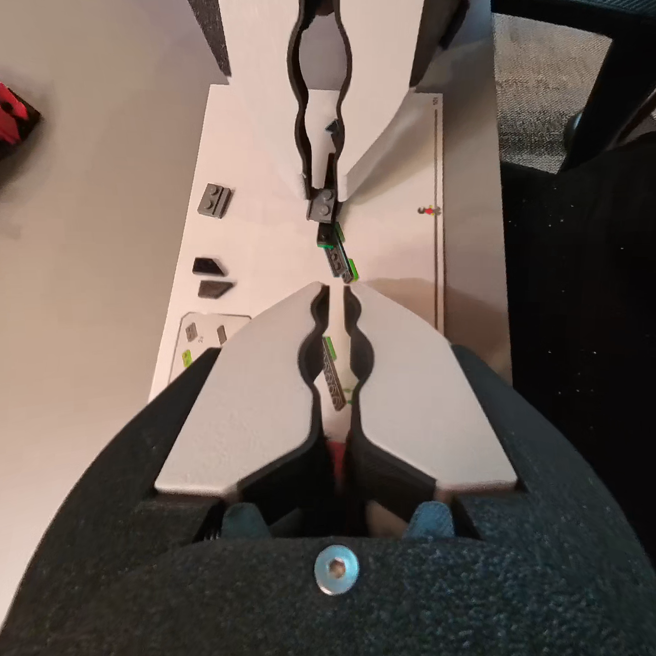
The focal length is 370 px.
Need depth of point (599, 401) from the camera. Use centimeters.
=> Roughly 16.2 cm
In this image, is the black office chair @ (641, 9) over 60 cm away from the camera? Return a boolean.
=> False
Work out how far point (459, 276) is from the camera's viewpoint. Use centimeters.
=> Roughly 17.1 cm
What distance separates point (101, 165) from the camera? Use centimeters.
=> Roughly 19.3 cm
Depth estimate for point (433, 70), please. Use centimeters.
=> Roughly 19.6 cm
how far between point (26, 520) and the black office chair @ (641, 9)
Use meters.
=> Roughly 0.458 m
